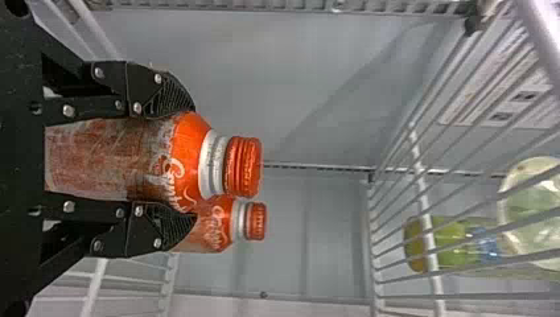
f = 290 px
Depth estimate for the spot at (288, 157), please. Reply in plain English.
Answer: The z-distance from the camera to the spot at (288, 157) is 42.5 centimetres.
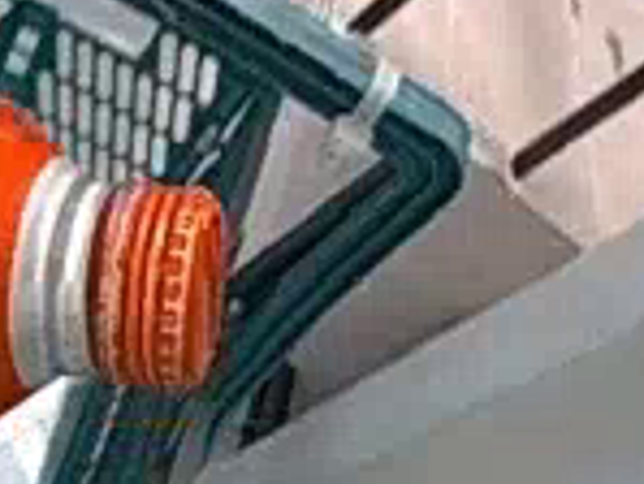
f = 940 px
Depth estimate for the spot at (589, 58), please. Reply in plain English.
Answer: The z-distance from the camera to the spot at (589, 58) is 170.9 centimetres.
